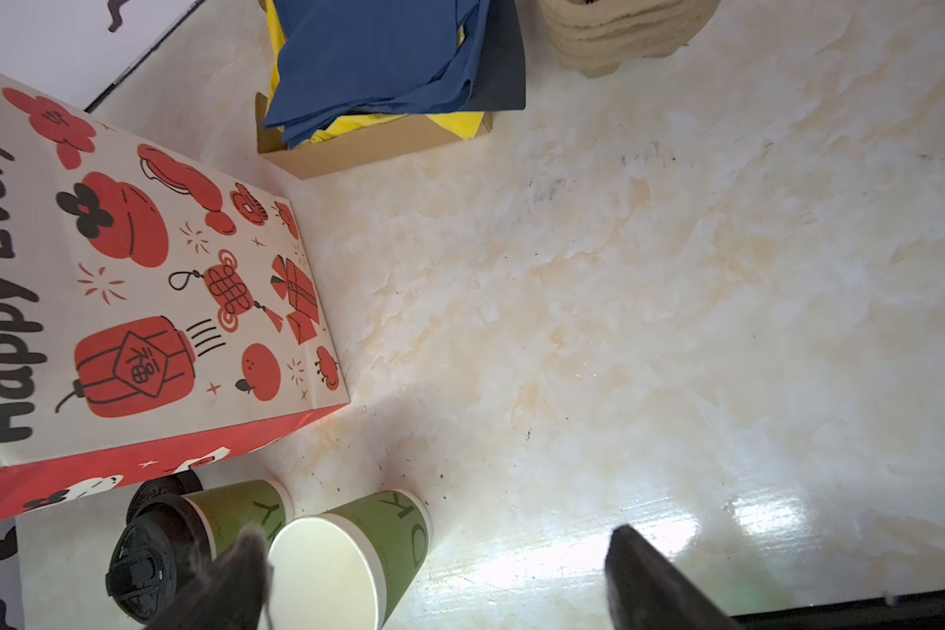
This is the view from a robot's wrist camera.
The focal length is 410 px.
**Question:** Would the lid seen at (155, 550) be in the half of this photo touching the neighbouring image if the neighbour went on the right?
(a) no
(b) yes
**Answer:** a

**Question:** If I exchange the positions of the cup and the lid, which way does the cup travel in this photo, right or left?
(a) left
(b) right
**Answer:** a

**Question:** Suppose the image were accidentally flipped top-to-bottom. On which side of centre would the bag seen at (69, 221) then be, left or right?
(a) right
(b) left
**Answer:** b

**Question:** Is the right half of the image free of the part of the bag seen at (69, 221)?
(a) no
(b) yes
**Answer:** b

